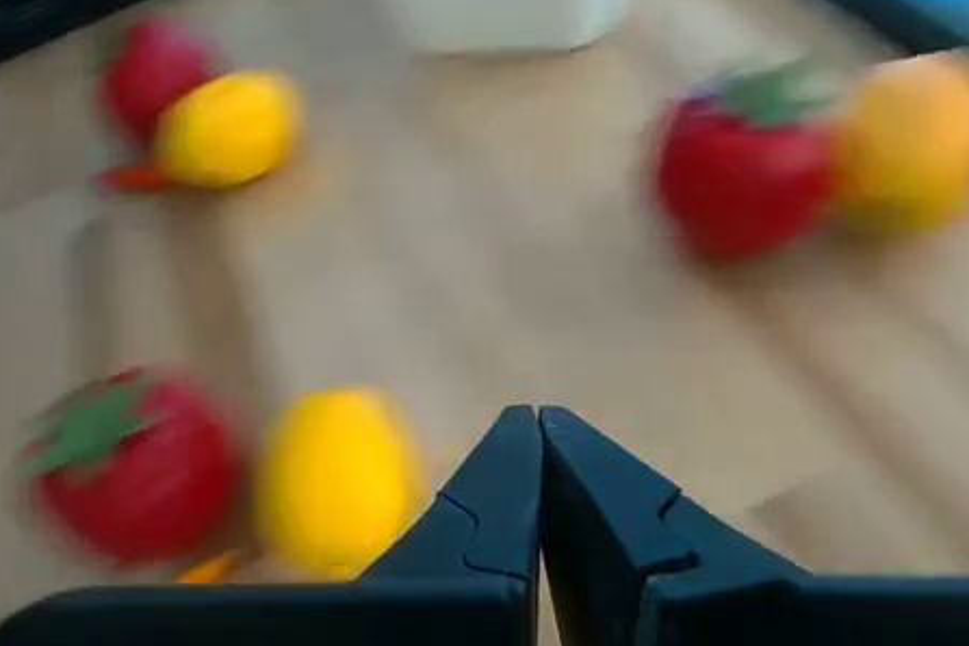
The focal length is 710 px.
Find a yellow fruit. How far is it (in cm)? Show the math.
Pixel: (343, 491)
Edge pixels: (270, 547), (397, 420)
Size in the image = √((397 - 270)² + (547 - 420)²) = 180 px
True size ≈ 5.7 cm
Distance = focal length · true size / size in the image = 710 · 5.7 / 180 = 22.5 cm
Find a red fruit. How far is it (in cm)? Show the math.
Pixel: (141, 467)
Edge pixels: (69, 396), (208, 536)
Size in the image = √((208 - 69)² + (536 - 396)²) = 197 px
True size ≈ 6.6 cm
Distance = focal length · true size / size in the image = 710 · 6.6 / 197 = 23.8 cm
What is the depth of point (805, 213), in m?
0.246
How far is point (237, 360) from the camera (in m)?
0.309
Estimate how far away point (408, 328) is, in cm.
30.0
